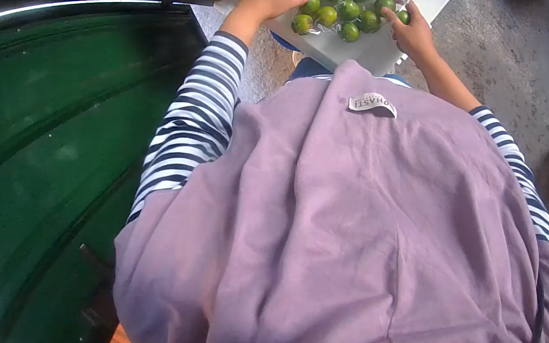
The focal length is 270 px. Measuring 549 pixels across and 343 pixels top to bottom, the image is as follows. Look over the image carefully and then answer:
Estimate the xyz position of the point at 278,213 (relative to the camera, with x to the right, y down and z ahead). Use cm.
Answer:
(0.2, 2.7, 17.2)

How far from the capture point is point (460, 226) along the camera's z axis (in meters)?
0.145

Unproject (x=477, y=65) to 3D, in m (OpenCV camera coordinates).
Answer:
(1.096, -0.570, 1.054)

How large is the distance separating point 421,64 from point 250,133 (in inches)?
12.87

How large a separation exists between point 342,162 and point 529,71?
1768mm

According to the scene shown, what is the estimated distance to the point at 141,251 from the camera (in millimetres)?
181

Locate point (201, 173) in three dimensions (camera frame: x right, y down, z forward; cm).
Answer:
(-6.8, 0.2, 23.9)

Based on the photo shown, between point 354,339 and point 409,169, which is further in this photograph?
point 409,169

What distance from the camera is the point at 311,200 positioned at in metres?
0.167

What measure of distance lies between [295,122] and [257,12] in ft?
0.817

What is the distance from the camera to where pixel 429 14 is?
1.365 feet

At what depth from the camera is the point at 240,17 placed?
0.354m

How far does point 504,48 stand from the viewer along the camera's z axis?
96.5 cm

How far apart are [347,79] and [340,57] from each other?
296 millimetres

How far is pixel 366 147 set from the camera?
0.203 m

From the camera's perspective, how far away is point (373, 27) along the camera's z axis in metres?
0.414

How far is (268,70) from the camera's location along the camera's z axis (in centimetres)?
129.1

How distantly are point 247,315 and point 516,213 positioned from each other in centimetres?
21.4

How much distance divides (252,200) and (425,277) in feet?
0.389
